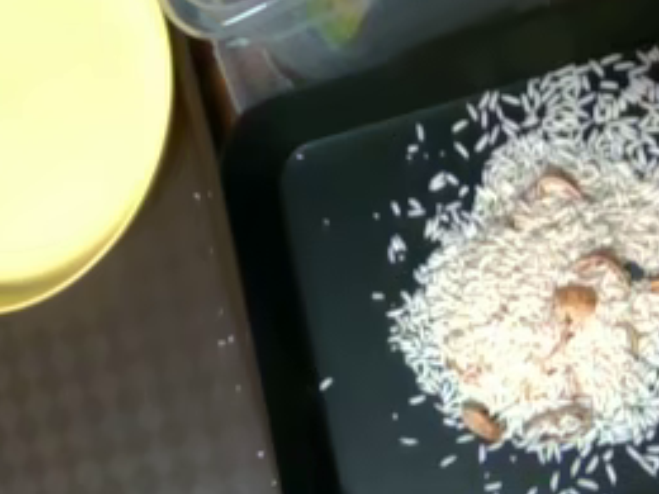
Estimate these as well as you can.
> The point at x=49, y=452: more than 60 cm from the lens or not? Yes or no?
No.
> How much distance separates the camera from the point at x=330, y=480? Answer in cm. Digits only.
31.5
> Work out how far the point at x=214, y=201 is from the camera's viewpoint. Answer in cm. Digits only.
33.4
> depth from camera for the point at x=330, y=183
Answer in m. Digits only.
0.325
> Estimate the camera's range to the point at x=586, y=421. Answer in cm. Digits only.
29.4
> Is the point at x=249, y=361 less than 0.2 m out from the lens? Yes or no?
No.
